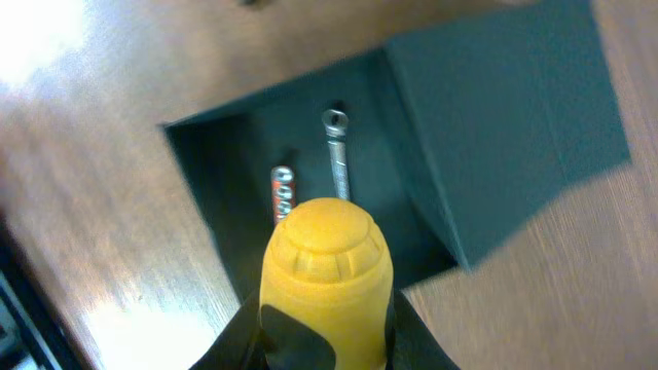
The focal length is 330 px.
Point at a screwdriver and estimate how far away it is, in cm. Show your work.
Position in the image: (325, 308)
Edges: (261, 284), (392, 284)
Apparent size = 392 − 261 = 131 px
True size ≈ 3.1 cm
Distance from the camera = focal length × true size / apparent size = 330 × 3.1 / 131 = 7.8 cm
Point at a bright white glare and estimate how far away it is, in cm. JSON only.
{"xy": [42, 24], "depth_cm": 30.6}
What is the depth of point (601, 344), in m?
0.390
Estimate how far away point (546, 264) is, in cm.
37.3
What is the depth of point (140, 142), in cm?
32.4
